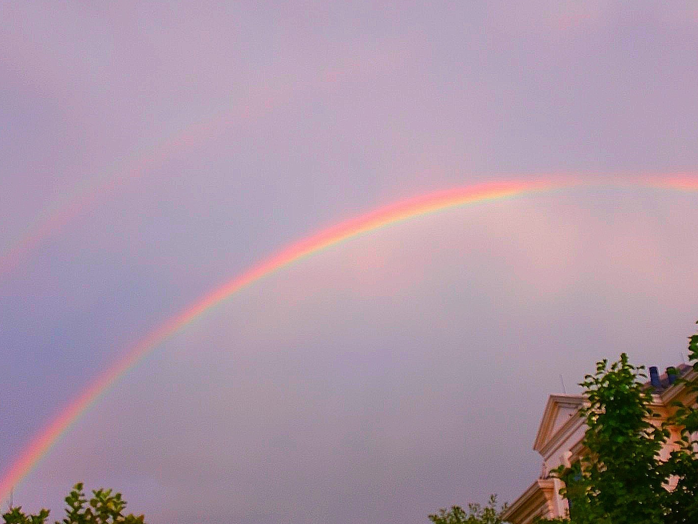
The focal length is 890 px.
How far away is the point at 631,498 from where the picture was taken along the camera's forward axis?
670 inches

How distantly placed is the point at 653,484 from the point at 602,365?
267 cm

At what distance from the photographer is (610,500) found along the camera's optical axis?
17.8 metres

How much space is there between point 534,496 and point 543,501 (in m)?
0.49

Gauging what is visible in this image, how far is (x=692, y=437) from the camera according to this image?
28.8 metres

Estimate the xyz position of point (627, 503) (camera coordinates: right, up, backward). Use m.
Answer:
(5.43, -4.71, -17.09)

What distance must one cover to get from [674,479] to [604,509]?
1230 centimetres

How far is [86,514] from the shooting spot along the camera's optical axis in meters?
17.7

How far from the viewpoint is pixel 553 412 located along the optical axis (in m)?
35.2

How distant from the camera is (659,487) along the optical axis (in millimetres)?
17886

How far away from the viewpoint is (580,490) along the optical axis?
737 inches

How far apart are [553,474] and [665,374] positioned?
20676 mm

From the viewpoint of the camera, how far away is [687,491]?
58.7 ft

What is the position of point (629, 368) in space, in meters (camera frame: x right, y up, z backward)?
(6.05, -2.30, -18.98)

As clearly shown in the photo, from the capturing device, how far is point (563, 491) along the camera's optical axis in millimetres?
20405

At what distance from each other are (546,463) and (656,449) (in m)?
18.2

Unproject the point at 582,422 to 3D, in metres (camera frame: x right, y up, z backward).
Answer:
(8.36, -5.74, -31.46)

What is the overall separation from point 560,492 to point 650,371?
1766 cm
